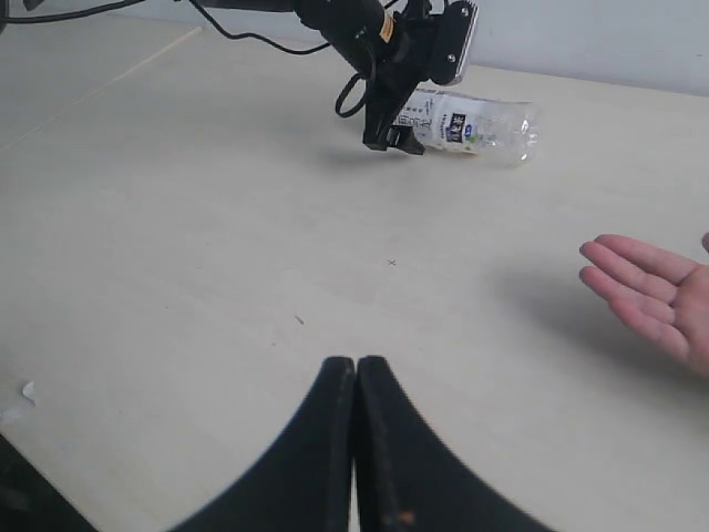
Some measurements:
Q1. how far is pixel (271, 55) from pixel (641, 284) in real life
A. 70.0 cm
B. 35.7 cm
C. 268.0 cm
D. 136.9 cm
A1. A. 70.0 cm

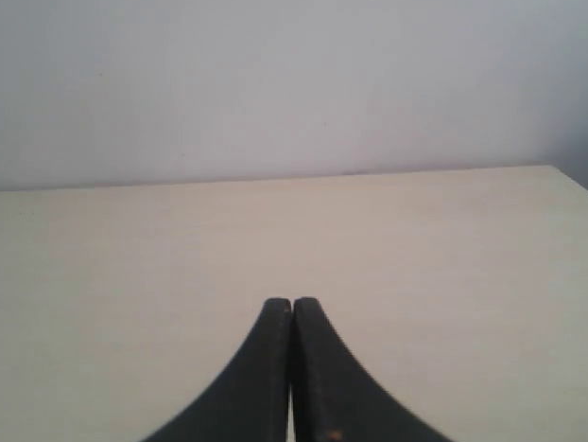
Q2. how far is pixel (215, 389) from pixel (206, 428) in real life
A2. 1.2 cm.

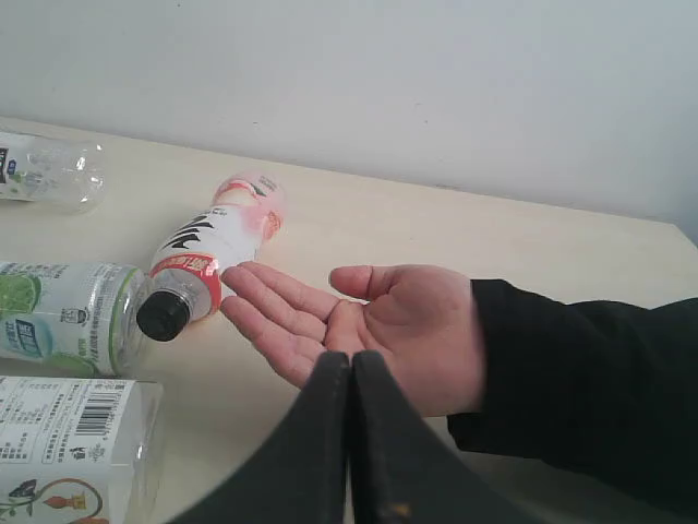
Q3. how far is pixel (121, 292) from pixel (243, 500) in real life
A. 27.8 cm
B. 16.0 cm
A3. A. 27.8 cm

